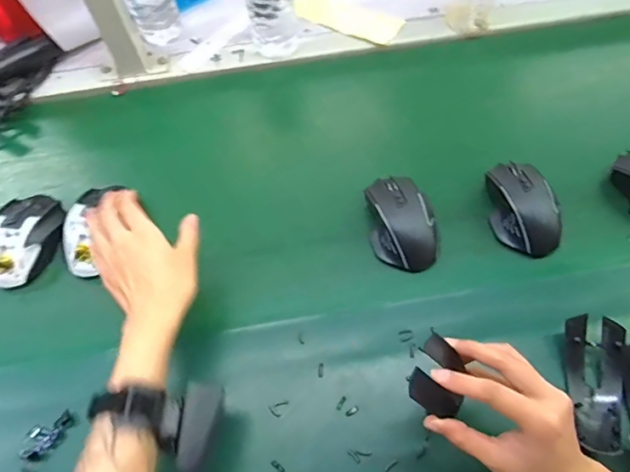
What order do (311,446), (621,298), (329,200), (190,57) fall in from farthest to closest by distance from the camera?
(329,200) > (190,57) > (621,298) > (311,446)

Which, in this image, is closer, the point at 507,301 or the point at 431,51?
the point at 507,301

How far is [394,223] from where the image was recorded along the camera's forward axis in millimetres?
530

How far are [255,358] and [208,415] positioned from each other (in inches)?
3.43

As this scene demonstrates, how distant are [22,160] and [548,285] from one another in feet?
2.234

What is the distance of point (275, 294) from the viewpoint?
2.965 ft

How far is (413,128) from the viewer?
861mm

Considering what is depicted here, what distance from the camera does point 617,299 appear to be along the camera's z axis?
1.690 feet

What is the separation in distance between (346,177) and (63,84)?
0.448 meters

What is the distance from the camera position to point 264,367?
0.490 meters

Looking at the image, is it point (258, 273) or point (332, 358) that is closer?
point (332, 358)

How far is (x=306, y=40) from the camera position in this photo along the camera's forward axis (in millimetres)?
736

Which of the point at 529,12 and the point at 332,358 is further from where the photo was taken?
the point at 529,12

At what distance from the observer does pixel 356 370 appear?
1.571ft

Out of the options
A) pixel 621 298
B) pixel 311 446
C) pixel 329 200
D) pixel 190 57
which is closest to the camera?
pixel 311 446

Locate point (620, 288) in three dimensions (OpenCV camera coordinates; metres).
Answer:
(0.323, 0.055, 0.517)

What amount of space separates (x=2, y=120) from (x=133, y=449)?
0.543 m

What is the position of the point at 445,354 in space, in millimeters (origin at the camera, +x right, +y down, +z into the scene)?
(97, 88, 365)

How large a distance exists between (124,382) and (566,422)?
323mm

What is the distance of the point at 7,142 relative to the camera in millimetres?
714

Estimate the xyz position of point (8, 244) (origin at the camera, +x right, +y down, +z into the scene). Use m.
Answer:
(-0.340, 0.009, 0.560)

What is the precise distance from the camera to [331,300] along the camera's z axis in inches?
35.22

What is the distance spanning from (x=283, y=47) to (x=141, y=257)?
41.8 cm
